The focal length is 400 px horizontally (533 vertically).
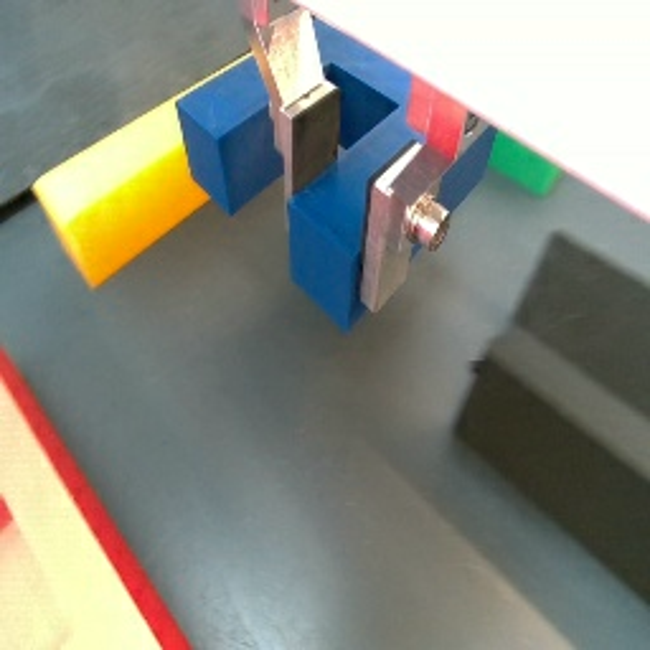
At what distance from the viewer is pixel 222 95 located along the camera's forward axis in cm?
18.2

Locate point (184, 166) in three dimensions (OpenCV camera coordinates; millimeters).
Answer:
(-79, -72, 236)

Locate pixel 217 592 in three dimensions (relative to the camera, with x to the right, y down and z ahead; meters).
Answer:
(-0.038, 0.076, 0.151)

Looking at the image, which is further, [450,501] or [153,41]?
[153,41]

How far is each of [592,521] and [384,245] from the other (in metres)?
0.113

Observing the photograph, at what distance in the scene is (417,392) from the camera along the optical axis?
0.631 ft

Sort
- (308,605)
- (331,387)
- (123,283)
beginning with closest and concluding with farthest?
(308,605) → (331,387) → (123,283)

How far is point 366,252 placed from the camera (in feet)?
0.427

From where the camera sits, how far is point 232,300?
220 mm

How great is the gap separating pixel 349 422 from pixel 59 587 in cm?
11.7

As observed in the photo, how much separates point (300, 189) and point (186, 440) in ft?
0.325

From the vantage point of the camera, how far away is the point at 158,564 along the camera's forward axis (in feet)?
0.511

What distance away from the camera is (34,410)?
0.526 feet

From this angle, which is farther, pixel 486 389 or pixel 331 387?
pixel 331 387

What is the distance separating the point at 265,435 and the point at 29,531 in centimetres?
9.2

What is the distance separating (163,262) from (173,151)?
0.049 m

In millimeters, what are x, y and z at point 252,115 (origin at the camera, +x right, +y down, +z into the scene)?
(-29, -71, 176)

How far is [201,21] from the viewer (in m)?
0.321

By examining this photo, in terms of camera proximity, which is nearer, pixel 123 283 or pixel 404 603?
pixel 404 603

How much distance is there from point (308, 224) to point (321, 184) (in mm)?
16

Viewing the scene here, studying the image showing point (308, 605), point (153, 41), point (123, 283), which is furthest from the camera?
point (153, 41)

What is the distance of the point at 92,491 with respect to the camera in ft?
0.547

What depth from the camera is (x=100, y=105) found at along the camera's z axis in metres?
0.279
